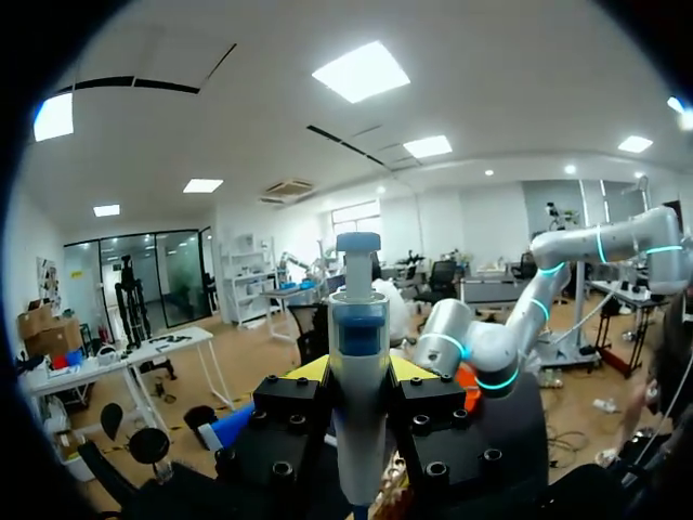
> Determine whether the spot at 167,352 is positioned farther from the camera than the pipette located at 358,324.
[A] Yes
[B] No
A
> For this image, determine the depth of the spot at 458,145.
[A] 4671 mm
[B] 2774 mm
B
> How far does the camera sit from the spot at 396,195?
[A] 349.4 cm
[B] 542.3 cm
B
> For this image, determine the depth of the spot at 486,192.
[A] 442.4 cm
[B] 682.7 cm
A
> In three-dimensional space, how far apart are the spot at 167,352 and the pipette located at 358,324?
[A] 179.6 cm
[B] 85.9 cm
A
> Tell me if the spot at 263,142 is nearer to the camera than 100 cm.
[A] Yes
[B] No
B
